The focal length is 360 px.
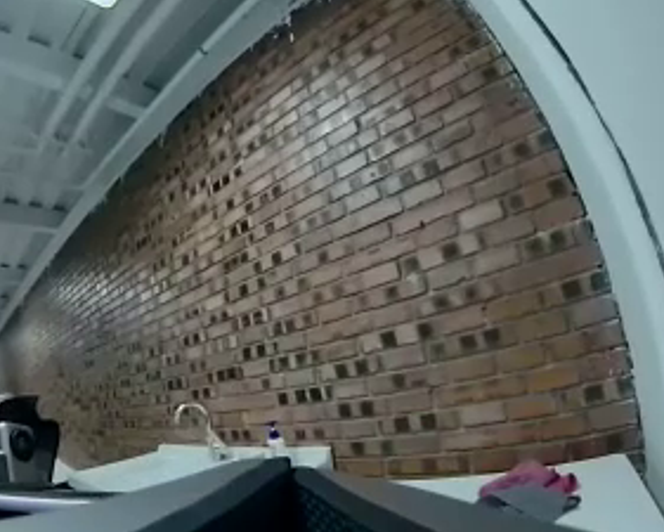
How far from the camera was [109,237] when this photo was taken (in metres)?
2.053

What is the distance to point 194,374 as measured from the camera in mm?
1438

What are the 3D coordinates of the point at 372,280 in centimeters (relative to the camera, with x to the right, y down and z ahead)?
(11.8, 4.1, 103.9)

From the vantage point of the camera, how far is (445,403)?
2.887 feet

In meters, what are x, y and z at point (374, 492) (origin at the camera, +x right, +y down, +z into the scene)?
(0.012, 0.060, 0.085)

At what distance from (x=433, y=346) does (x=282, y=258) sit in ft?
1.943

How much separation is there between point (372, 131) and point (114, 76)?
4.554ft

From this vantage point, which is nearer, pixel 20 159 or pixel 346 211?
pixel 346 211

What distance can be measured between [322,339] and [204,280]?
649 millimetres

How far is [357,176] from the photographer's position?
1.103m

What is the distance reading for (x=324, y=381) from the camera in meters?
1.085

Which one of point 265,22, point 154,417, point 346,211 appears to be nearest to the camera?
point 346,211

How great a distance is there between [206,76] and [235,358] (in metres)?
1.342

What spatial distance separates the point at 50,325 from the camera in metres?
2.693

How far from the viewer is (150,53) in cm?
176.7

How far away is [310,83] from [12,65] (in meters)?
1.517

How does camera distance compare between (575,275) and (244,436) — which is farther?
(244,436)

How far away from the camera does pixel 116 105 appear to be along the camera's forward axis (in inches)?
70.92

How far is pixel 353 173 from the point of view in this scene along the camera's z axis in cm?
111.3

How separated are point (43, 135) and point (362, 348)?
2123 millimetres

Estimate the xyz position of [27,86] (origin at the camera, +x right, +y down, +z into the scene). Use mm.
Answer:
(-1793, -1121, 1597)

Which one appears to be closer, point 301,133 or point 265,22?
point 301,133

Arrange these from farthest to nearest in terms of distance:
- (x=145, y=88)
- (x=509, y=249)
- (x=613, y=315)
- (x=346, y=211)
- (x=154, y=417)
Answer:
(x=145, y=88) > (x=154, y=417) > (x=346, y=211) > (x=509, y=249) > (x=613, y=315)
